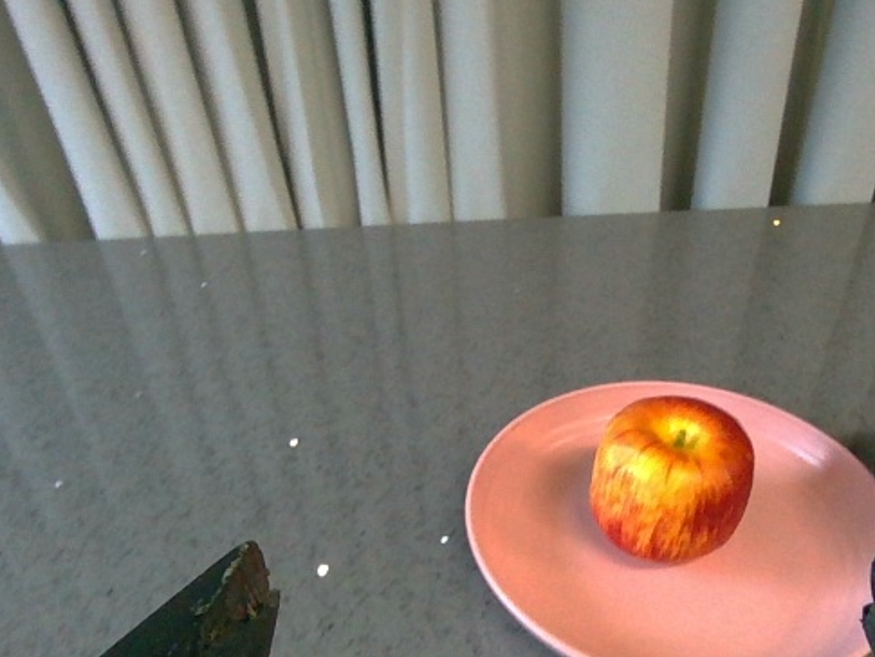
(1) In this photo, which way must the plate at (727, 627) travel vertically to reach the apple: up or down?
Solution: up
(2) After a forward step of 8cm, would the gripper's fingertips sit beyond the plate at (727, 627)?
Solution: no
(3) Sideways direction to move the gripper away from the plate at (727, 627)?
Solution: left
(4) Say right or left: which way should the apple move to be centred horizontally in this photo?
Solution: left
